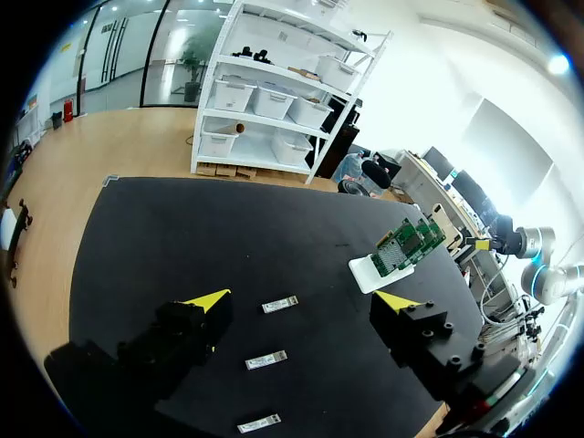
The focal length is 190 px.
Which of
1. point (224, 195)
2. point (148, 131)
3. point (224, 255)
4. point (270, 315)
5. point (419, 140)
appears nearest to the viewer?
point (270, 315)

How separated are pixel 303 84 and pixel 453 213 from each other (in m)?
2.822

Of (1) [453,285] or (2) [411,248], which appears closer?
(2) [411,248]

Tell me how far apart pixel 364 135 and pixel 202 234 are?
2586 mm

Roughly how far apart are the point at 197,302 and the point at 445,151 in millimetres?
3806

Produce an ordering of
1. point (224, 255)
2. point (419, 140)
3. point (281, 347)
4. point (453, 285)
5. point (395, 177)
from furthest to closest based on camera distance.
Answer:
point (395, 177), point (419, 140), point (453, 285), point (224, 255), point (281, 347)

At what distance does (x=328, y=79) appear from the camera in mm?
1156

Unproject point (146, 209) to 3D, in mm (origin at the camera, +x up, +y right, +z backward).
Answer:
(25, -287, -271)

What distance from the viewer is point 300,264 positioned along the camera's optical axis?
0.346 m

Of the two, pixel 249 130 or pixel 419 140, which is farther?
pixel 419 140

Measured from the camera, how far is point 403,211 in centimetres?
72.7

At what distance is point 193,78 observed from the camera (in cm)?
200.2

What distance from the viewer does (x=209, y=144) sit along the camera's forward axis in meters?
1.302

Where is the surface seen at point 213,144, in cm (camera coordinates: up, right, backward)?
(61.8, -68.5, -131.4)

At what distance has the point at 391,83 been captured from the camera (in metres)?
1.751

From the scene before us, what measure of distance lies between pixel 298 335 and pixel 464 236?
2.658 meters

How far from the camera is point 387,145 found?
8.334 feet

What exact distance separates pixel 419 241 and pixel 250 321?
0.996 feet

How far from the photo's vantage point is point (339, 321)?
0.295 metres

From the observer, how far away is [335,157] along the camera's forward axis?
206.2cm

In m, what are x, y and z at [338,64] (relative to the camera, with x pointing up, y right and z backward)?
(1.186, 0.284, -1.050)

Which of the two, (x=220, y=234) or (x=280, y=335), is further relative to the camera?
(x=220, y=234)

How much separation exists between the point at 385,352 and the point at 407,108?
2.919 meters
